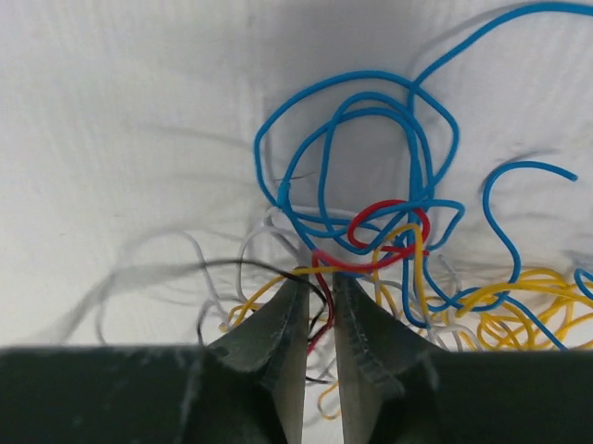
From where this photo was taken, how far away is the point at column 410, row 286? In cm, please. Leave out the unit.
15.0
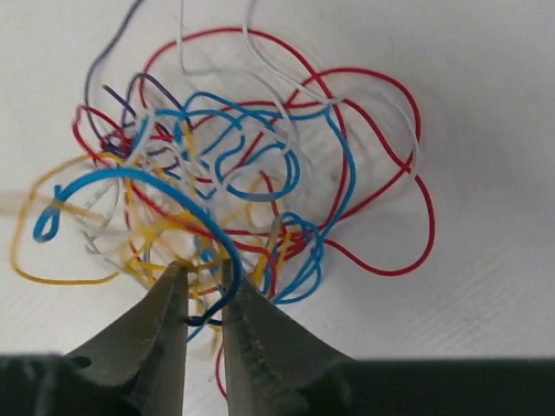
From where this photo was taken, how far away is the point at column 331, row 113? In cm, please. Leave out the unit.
20.1
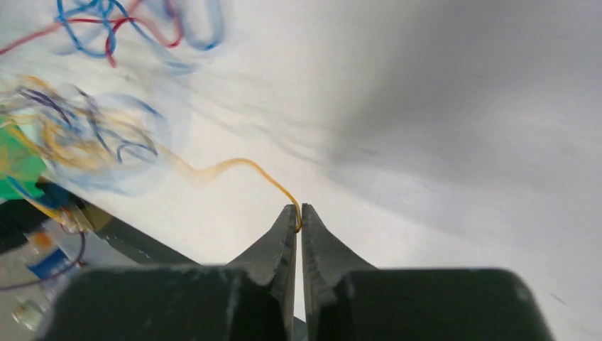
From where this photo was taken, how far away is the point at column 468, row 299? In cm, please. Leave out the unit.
3.0
